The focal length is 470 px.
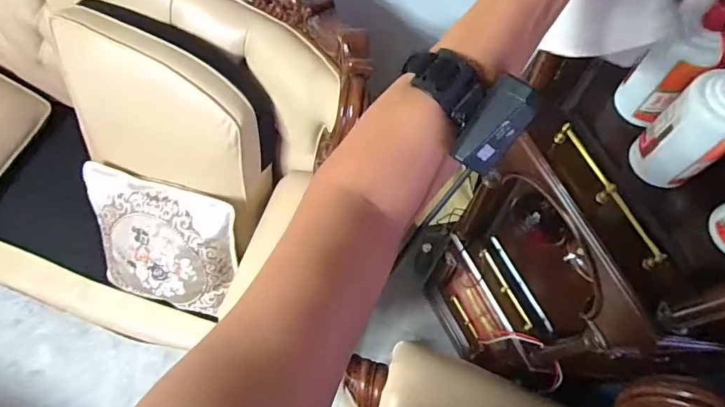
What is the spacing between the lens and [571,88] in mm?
678

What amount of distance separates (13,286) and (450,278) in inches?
62.48

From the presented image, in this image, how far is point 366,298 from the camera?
0.327 metres

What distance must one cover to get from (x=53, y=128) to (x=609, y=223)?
6.093ft

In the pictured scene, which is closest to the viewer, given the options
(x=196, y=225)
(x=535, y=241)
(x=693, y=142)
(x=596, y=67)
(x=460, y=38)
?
(x=460, y=38)

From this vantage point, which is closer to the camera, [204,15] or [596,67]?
[596,67]

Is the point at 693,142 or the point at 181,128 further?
the point at 181,128

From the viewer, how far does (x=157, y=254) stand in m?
1.294

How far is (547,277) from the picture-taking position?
111.7cm

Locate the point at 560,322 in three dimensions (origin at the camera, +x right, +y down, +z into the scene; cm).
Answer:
(45.9, 27.7, 109.6)

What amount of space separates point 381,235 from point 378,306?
138.4 centimetres

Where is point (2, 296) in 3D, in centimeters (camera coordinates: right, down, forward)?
(-130.2, 33.7, 173.5)

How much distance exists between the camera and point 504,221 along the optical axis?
1.155 m

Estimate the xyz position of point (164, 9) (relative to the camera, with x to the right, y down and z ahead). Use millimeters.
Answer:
(-487, -479, 1167)

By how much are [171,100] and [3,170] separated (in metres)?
0.597

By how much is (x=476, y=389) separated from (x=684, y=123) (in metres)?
0.702

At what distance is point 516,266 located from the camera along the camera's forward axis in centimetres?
114.5

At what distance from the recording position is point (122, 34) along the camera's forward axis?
1185 millimetres

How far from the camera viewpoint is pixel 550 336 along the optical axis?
104.2 cm

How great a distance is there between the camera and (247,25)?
45.31 inches

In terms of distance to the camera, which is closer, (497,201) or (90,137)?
(497,201)

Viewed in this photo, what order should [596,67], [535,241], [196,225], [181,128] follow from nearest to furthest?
[596,67], [535,241], [196,225], [181,128]

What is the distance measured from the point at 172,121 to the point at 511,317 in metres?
1.277
